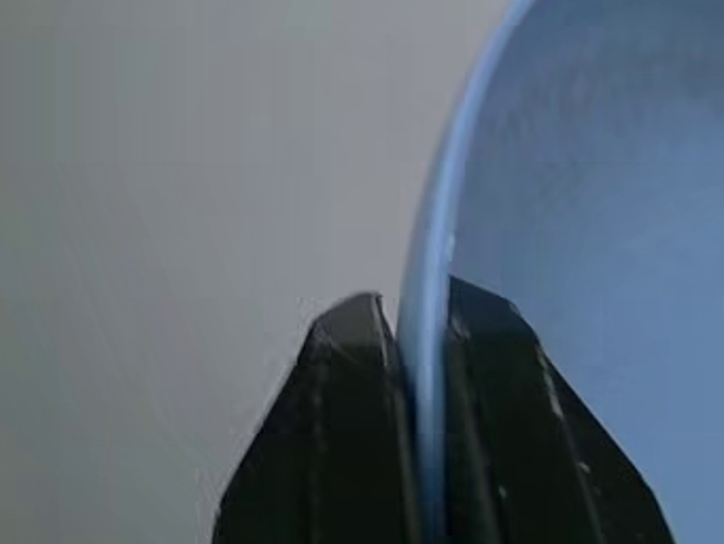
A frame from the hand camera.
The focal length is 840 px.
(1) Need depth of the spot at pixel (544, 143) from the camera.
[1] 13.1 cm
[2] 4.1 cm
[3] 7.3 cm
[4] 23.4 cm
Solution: 1
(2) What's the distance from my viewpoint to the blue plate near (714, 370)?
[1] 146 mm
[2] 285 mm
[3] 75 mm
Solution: 1
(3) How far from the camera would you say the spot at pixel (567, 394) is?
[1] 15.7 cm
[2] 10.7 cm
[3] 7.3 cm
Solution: 3
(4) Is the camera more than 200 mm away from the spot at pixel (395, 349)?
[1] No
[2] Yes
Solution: 1
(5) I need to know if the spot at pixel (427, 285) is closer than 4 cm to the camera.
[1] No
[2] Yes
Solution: 1
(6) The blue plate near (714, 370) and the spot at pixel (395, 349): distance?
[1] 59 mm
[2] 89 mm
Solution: 2
